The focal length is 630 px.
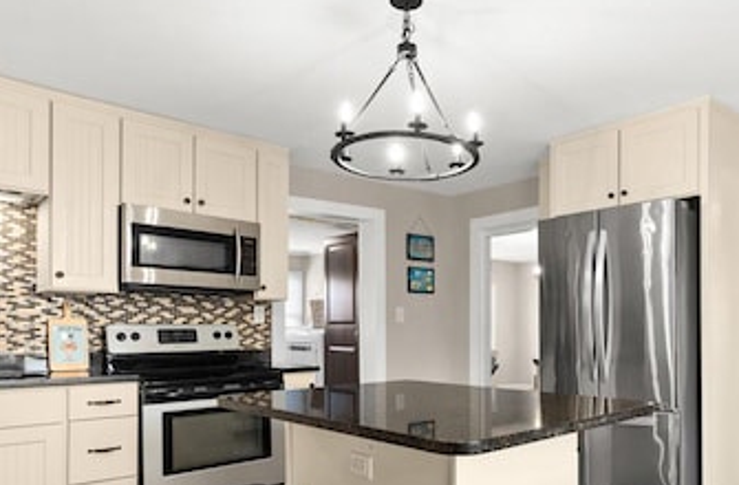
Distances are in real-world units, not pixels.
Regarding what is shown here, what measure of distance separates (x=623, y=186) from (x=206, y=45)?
2.26 meters

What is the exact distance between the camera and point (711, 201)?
3.16 m

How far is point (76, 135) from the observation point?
131 inches

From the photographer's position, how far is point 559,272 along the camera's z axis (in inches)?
143

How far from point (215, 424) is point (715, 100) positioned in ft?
10.2

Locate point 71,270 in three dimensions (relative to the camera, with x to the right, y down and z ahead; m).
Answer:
(-1.45, 0.16, 3.24)

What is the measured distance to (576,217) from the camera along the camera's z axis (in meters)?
3.56

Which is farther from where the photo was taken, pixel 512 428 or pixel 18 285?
pixel 18 285

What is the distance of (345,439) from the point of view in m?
2.01

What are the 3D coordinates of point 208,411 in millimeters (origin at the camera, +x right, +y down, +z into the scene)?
(-830, 893, 3262)

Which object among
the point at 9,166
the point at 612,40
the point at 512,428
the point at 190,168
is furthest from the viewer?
the point at 190,168

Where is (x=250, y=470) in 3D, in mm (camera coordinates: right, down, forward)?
(-650, 1270, 3389)

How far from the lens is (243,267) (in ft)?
12.4

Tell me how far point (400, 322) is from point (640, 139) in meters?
2.29

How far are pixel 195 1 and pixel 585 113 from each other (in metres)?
2.07

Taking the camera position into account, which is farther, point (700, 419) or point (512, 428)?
point (700, 419)

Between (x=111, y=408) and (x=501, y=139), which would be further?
(x=501, y=139)

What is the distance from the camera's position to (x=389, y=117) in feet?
11.9

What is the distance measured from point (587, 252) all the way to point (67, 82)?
2776mm

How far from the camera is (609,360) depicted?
3.29 meters

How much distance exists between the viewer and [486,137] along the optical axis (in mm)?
3905

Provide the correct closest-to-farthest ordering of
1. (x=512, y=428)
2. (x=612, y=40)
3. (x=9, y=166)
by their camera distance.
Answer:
1. (x=512, y=428)
2. (x=612, y=40)
3. (x=9, y=166)

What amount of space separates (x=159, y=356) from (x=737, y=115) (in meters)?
3.52
